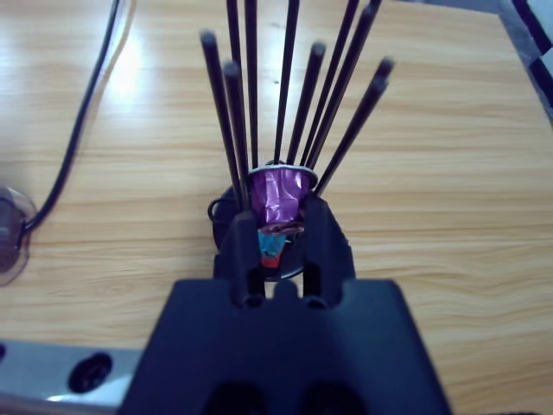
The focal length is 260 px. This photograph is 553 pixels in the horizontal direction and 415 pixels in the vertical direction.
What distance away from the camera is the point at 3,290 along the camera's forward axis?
0.696ft

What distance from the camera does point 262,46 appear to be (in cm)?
33.0

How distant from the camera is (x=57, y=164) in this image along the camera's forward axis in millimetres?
252

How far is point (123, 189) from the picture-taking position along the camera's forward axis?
0.253 m

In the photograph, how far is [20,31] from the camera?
0.303 meters

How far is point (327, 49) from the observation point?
33.8 centimetres

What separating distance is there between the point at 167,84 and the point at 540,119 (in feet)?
1.620

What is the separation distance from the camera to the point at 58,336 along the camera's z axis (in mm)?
207

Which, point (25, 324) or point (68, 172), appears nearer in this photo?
point (25, 324)

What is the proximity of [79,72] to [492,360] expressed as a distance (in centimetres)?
53.2

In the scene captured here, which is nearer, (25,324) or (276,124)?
(25,324)

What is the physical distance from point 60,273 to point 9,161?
0.444ft

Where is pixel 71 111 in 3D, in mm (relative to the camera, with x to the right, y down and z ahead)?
(-229, -116, 272)

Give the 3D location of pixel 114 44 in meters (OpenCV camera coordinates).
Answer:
(-0.206, -0.213, 0.307)

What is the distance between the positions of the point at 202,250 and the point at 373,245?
0.558 feet

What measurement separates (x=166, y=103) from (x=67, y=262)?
0.623 feet

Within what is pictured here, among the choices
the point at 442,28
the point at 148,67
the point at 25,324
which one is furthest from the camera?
the point at 442,28

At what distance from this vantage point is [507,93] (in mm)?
350

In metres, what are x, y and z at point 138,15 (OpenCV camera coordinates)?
(-0.188, -0.264, 0.325)

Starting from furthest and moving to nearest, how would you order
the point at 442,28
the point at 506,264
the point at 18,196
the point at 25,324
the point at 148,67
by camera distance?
the point at 442,28 → the point at 148,67 → the point at 506,264 → the point at 18,196 → the point at 25,324

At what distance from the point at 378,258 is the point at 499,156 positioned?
21.6cm

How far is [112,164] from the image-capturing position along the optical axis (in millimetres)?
260

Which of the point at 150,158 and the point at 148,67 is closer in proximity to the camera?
the point at 150,158
